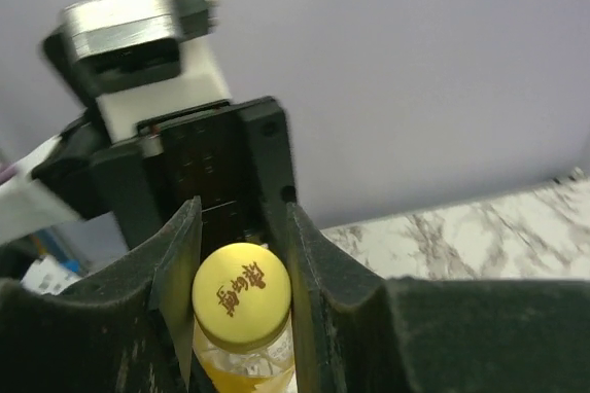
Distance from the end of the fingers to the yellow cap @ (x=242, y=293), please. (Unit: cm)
Approximately 4.0 cm.

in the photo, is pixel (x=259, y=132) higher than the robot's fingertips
Yes.

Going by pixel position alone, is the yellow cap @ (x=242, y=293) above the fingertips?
No.

